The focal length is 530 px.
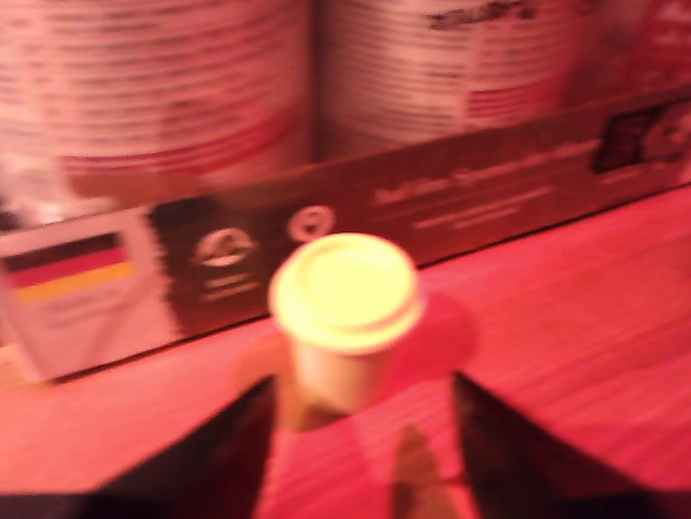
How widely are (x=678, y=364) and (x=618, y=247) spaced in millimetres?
59

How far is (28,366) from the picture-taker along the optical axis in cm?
14.4

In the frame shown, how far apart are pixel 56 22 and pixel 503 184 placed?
0.465 feet

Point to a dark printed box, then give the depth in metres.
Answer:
(455, 203), 0.184 metres

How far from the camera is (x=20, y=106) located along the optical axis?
116 mm

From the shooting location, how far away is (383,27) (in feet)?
0.50

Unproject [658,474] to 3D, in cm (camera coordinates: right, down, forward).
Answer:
(8.2, 5.7, 14.1)

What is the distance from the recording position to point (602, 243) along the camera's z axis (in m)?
0.22

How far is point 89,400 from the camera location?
0.15 m

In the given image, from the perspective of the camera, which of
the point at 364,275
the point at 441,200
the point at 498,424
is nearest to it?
the point at 498,424

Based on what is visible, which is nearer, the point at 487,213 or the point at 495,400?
the point at 495,400

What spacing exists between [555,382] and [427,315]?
0.04 m

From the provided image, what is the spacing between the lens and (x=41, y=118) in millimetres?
117

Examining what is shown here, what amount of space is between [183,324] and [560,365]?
0.12 meters

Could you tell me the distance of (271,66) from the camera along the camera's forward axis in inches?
5.37

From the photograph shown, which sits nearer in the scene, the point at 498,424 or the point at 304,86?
the point at 498,424

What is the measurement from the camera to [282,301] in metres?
0.12

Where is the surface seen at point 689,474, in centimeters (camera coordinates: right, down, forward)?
(9.1, 5.7, 14.2)
